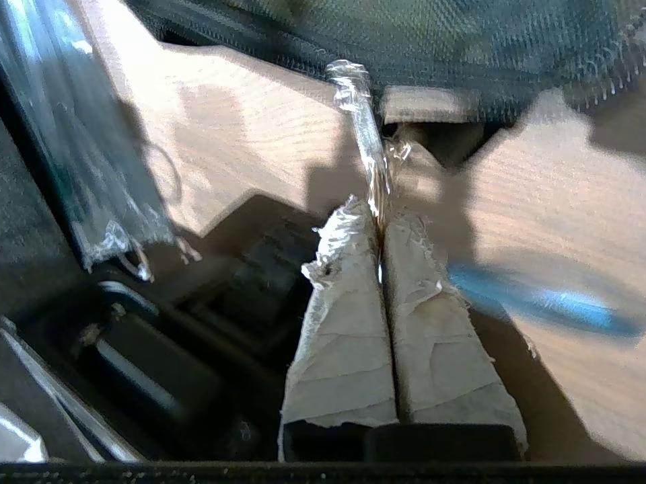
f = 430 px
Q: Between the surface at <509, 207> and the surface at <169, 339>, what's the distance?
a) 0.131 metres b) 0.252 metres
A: b
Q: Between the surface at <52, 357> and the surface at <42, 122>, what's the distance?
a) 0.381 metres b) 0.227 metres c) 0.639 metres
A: a
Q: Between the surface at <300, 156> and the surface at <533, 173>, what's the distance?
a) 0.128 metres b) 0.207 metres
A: b
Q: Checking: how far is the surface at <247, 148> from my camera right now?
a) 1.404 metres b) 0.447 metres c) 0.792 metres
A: b
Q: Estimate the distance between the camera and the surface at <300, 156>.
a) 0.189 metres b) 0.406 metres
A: b
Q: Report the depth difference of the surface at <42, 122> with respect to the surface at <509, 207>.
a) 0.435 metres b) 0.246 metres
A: b
